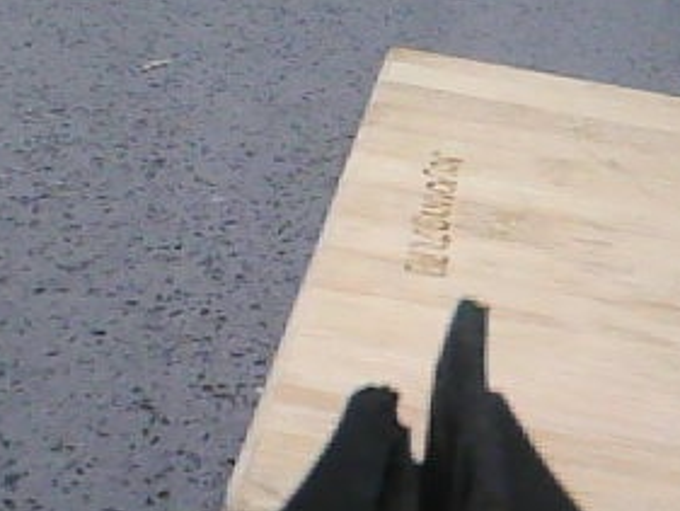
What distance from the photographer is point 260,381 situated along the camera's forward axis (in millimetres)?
258

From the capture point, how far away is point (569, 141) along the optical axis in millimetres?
355

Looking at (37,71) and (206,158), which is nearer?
(206,158)

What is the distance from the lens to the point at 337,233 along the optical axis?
0.936ft

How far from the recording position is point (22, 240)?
0.981 feet

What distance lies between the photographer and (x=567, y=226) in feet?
0.999

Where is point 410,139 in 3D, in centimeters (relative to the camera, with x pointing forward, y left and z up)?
(34.1, -2.0, 3.4)

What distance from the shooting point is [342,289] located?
26.3cm

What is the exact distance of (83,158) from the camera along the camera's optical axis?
34.1 cm

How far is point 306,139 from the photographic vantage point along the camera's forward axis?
373 mm

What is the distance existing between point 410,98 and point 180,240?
99mm

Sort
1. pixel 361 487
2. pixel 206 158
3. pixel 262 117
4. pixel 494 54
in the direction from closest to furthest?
pixel 361 487
pixel 206 158
pixel 262 117
pixel 494 54

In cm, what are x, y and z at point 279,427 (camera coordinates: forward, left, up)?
(21.9, 1.1, -3.1)

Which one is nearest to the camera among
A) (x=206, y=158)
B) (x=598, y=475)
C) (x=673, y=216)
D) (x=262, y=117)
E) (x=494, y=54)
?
(x=598, y=475)

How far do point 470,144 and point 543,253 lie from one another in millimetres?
64

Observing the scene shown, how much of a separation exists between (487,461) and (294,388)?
0.130 m

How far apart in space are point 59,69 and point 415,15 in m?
0.165

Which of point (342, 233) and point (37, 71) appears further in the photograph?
point (37, 71)

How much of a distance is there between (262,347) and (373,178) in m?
0.066

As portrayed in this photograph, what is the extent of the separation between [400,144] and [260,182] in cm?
4.2

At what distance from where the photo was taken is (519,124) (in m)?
0.361

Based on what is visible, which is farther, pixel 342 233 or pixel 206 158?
pixel 206 158

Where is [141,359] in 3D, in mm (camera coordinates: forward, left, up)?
(261, 42, -22)
